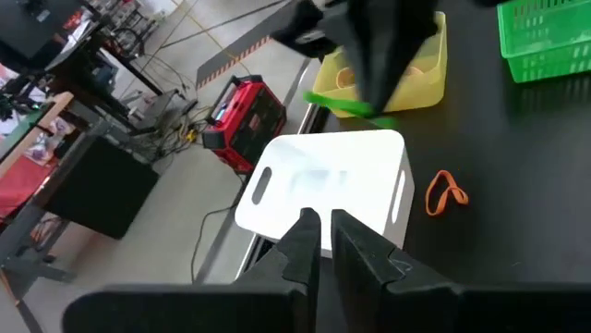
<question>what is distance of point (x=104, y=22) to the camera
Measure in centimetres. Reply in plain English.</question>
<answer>From where the picture was taken, point (x=104, y=22) is about 235.2 centimetres away.</answer>
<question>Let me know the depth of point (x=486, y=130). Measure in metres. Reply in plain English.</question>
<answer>Along the camera's viewing axis, point (x=486, y=130) is 0.355 metres out.</answer>
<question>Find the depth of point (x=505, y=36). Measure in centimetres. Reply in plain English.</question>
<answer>From the lens, point (x=505, y=36) is about 35.2 centimetres away.</answer>
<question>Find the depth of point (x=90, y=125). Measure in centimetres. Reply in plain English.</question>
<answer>From the viewpoint of this photo, point (x=90, y=125) is 245.4 centimetres away.</answer>
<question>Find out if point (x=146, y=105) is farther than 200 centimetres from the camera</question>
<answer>Yes</answer>
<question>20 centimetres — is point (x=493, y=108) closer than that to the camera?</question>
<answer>No</answer>
